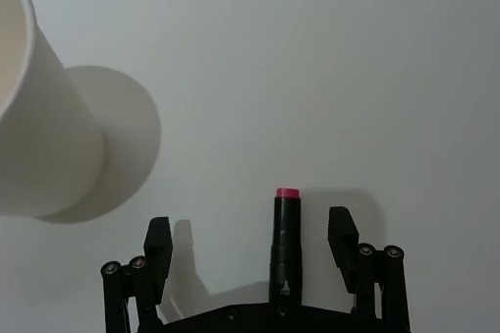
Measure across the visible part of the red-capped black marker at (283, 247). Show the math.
Real size ≈ 1.4 cm
Edge pixels: (271, 247), (301, 247)
Apparent size = 301 - 271 = 30 px
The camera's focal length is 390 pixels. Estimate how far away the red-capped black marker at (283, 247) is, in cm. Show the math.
Distance = focal length * real size / apparent size = 390 * 1.4 / 30 = 18.2 cm
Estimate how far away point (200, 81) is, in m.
0.246
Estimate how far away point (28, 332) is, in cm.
20.1
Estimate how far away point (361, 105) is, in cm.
24.5
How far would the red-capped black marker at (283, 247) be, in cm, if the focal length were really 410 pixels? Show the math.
Distance = focal length * real size / apparent size = 410 * 1.4 / 30 = 19.1 cm
